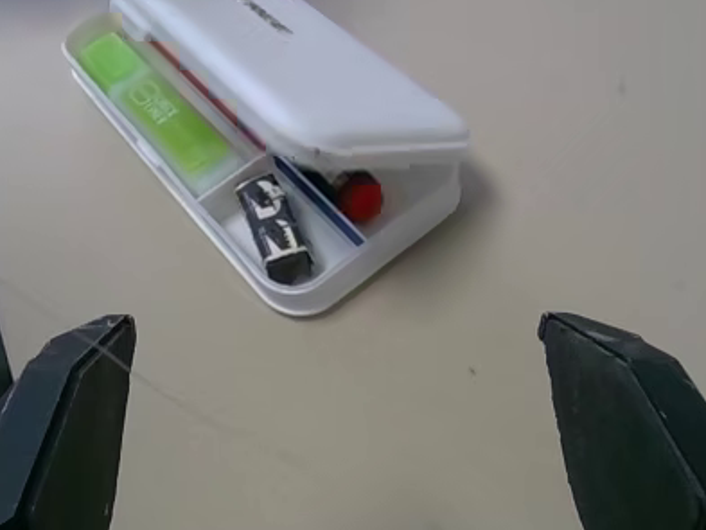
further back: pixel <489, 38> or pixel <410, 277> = pixel <489, 38>
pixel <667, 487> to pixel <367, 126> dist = 138 millimetres
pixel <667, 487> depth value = 86 millimetres
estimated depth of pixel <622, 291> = 239 millimetres
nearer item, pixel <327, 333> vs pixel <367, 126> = pixel <367, 126>
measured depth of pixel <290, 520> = 212 millimetres
